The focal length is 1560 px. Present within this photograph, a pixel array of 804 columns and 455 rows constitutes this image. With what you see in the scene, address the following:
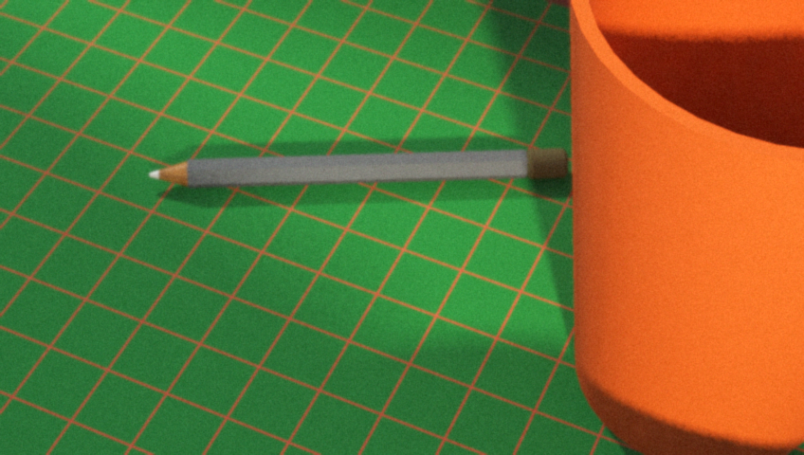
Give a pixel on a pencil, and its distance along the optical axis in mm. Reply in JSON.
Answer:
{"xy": [368, 168], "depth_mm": 390}

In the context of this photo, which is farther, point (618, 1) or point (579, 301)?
point (579, 301)

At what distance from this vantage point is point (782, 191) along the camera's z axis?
0.256 m

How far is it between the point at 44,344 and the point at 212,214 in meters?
0.054

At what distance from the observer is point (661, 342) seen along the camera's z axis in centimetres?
30.6

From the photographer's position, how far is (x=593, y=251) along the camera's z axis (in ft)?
1.007

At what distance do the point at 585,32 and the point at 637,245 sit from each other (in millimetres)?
44

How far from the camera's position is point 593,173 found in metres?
0.290

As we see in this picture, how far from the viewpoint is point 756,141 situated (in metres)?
0.252

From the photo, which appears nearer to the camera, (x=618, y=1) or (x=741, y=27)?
(x=618, y=1)

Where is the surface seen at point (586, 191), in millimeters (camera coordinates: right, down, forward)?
(35, -7, 298)

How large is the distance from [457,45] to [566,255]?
80mm

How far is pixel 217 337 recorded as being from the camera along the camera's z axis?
0.362m

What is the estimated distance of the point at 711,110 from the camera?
34.1 centimetres

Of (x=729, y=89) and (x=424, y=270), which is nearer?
(x=729, y=89)

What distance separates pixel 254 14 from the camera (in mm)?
436

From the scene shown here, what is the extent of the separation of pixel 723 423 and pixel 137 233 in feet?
0.492

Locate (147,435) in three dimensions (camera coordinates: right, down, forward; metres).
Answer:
(-0.056, 0.046, 0.344)
